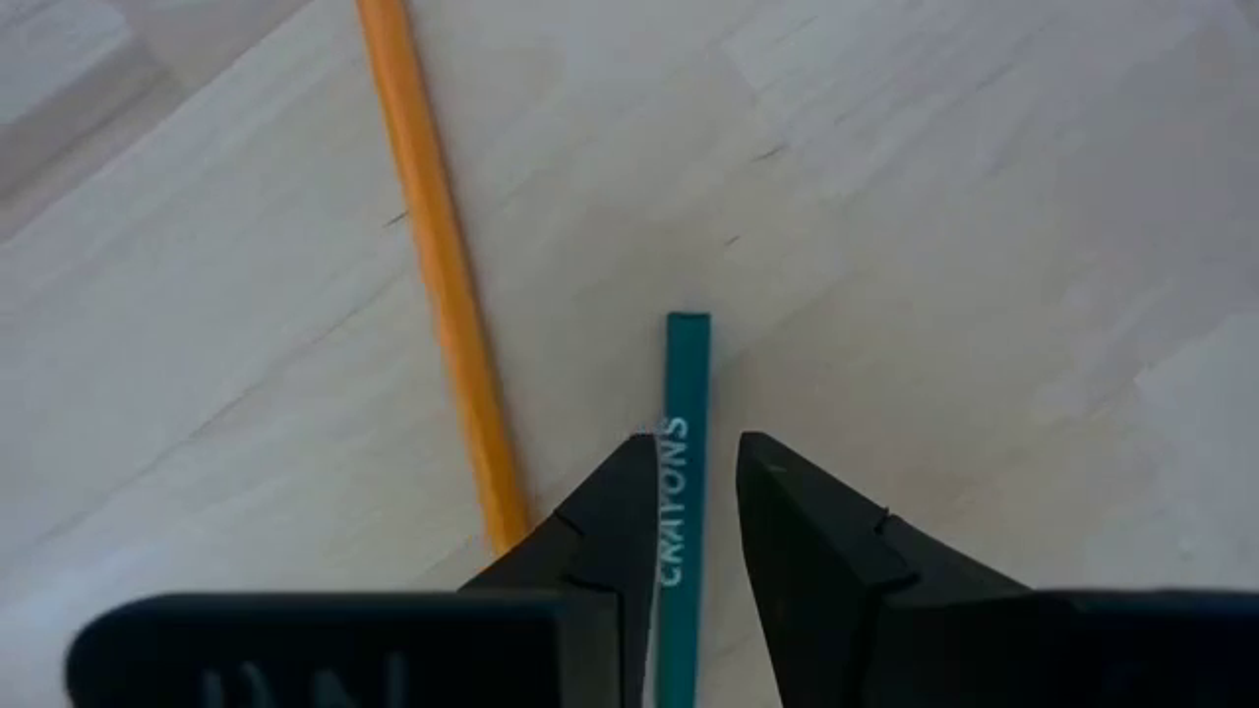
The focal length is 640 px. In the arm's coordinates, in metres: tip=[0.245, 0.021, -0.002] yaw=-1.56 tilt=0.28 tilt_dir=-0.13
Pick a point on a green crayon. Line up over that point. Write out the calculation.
Green crayon: at (677, 472)
Spot straight below the gripper: (689, 463)
Gap right in the picture ≈ -0.002 m
Gap up in the picture ≈ -0.002 m
Picture right, in the arm's axes = (cos(yaw), sin(yaw)) = (cos(-1.56), sin(-1.56)) = (0.011, -1.000)
Picture up, in the arm's axes = (-sin(yaw), cos(yaw)) = (1.000, 0.011)
Move = gap right × picture right + gap up × picture up = -0.002 × (0.011, -1.000) + (-0.002) × (1.000, 0.011) = (-0.002, 0.002) m
Goal = tip + move = (0.245, 0.021) + (-0.002, 0.002) = (0.243, 0.023) m
Distance to move = √((-0.002)² + 0.002²) = 0.003 m
Lined up before moving (within 0.02 m)? 0.003 < 0.02, so yes
